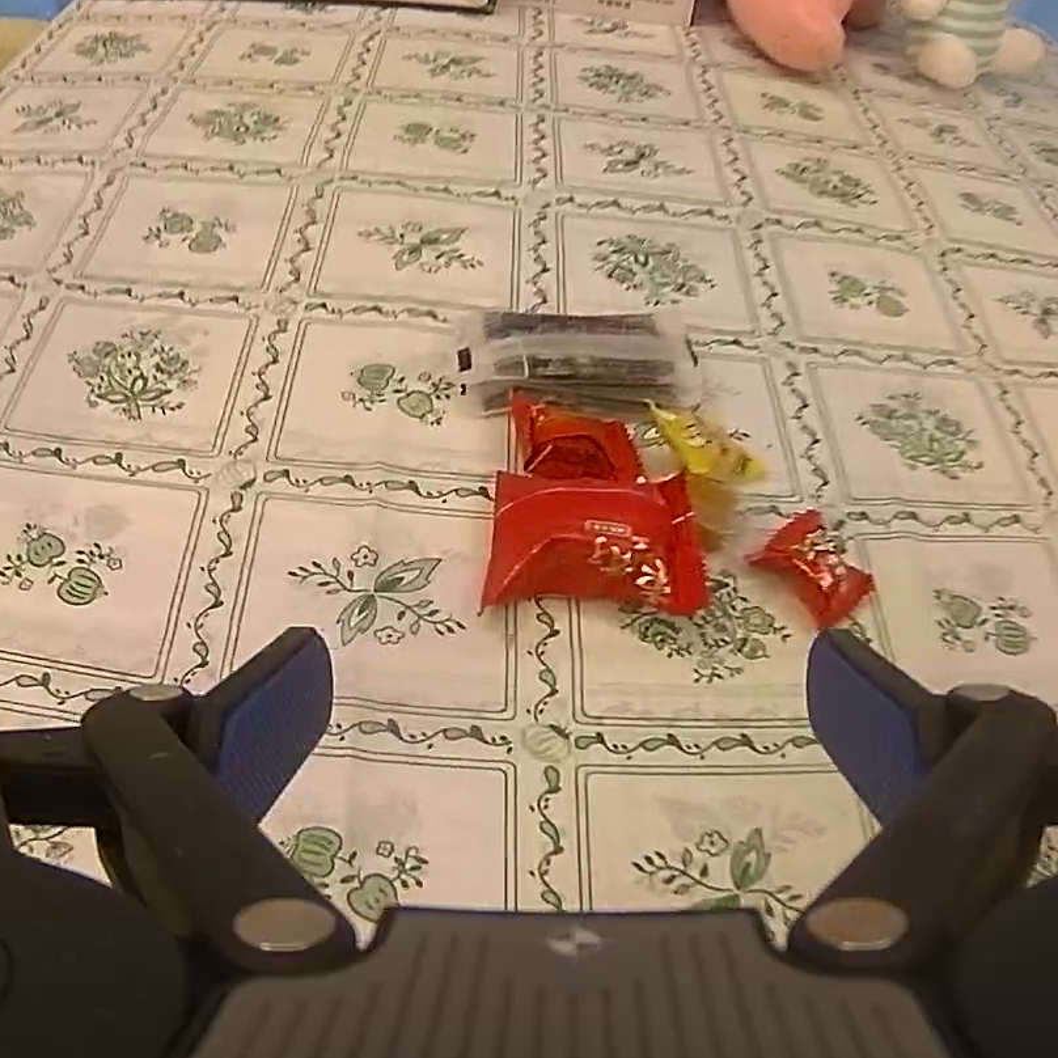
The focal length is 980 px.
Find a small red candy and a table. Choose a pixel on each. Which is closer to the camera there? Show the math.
Small red candy: at (809, 565), depth ≈ 30.2 cm
Table: at (100, 261), depth ≈ 37.4 cm
Compare the depths: 30.2 < 37.4
Closer: small red candy
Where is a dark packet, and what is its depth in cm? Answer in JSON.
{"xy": [571, 359], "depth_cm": 34.1}
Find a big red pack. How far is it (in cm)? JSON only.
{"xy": [591, 555], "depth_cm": 28.0}
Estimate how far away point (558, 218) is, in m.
0.439
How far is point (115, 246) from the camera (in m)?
0.383
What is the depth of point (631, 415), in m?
0.347
